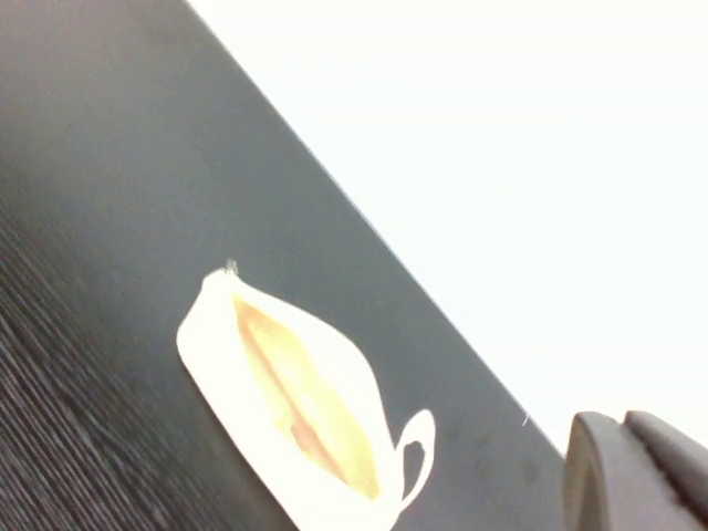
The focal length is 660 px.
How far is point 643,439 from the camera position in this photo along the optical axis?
0.102 m

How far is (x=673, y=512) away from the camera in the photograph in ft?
0.269

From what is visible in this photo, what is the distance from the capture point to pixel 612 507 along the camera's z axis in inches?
3.34

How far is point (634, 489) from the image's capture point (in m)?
0.087

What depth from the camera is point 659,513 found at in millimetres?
82

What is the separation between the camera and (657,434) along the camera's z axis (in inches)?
4.08
